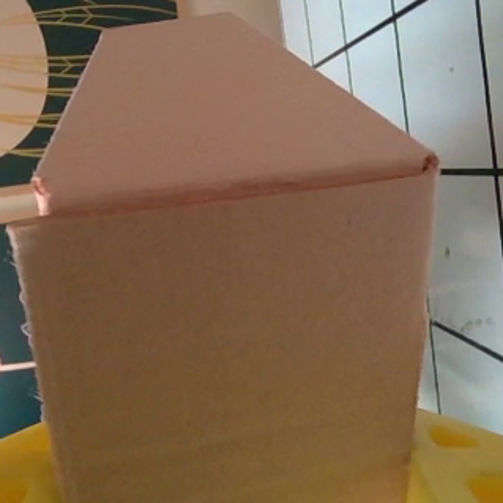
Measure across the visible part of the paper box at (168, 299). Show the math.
True span: about 4.1 cm
Edge pixels: (26, 299), (424, 299)
Span in pixels = 424 - 26 = 398 px
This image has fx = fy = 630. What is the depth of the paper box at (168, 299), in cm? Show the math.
Distance = focal length * true span / span in pixels = 630 * 4.1 / 398 = 6.5 cm
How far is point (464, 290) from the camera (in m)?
0.361
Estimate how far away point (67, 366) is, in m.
0.063
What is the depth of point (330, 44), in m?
0.538
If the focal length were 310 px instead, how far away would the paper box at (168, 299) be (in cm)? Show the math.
Distance = focal length * true span / span in pixels = 310 * 4.1 / 398 = 3.2 cm
